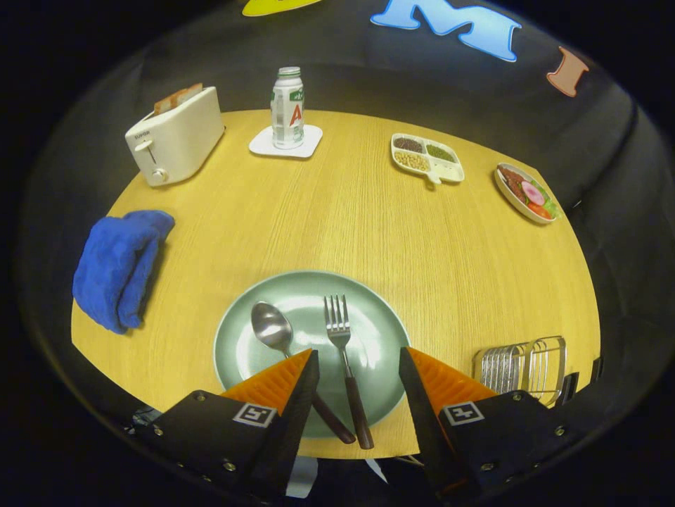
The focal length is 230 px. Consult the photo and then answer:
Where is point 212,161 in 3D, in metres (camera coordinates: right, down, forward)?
(-0.261, -0.213, 0.374)

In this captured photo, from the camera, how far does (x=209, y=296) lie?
0.263 m

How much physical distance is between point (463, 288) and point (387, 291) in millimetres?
118

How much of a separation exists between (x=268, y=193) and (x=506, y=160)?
654 mm

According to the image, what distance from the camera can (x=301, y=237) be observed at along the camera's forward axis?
314mm

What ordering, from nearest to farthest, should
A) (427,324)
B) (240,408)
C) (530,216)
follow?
(240,408), (427,324), (530,216)

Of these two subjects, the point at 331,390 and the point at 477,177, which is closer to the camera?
the point at 331,390

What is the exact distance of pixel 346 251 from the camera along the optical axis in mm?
309

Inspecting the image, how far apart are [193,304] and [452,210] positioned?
1.426 ft

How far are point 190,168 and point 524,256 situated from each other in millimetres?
666

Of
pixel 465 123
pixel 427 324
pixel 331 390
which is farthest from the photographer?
pixel 465 123

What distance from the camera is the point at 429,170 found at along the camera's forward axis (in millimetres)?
375

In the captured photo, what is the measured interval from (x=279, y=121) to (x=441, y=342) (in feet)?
1.570

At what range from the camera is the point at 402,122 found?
50.4cm

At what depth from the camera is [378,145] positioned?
0.410 metres

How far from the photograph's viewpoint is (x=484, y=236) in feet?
1.075

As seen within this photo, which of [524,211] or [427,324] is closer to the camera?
[427,324]

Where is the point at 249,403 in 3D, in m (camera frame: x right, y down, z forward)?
(-0.042, 0.075, 0.073)

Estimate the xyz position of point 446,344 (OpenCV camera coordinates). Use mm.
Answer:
(140, 138, 250)

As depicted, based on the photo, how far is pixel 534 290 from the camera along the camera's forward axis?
0.282 m

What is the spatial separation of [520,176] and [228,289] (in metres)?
0.695

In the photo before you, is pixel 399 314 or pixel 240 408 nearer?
pixel 240 408

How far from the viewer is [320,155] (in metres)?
0.389
